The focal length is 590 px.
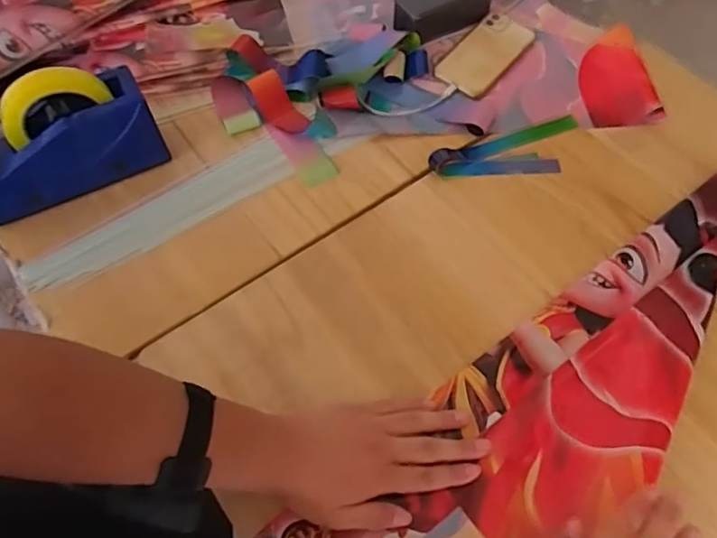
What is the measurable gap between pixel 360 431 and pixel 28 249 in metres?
0.402

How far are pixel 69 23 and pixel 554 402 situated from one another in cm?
69.4

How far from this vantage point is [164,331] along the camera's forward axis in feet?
1.895

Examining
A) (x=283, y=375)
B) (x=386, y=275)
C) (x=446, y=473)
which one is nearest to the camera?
(x=446, y=473)

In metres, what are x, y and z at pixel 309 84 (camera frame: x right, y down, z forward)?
(-0.061, -0.227, 0.720)

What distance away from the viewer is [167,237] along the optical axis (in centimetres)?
63.6

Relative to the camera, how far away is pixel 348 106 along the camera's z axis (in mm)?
719

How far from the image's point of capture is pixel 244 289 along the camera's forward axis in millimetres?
606

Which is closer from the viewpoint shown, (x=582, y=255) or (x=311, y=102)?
(x=582, y=255)

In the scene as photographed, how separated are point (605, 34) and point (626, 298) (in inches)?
15.92

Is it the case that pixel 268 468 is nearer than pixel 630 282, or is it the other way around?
pixel 268 468

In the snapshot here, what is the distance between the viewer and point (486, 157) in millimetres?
694

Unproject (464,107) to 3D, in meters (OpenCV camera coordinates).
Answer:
(0.132, -0.200, 0.728)

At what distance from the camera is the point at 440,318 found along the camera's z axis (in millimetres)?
586

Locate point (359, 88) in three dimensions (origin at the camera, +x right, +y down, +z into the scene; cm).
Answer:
(0.2, -22.9, 74.2)

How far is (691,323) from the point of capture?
1.863 feet

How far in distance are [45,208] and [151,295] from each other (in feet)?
0.551

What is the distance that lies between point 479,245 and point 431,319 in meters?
0.104

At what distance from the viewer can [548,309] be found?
1.921 ft

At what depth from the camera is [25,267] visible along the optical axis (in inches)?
23.71

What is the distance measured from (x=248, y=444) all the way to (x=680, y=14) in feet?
5.329

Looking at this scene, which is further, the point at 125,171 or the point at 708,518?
the point at 125,171

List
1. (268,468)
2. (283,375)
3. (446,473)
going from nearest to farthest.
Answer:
(268,468), (446,473), (283,375)
